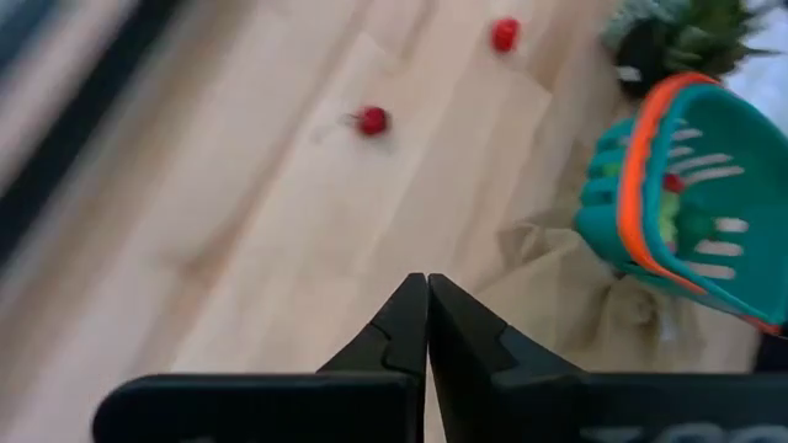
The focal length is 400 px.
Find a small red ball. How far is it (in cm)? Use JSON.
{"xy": [371, 117], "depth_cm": 28.2}
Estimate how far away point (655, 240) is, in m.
0.290
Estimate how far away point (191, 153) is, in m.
0.246
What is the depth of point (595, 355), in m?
0.346
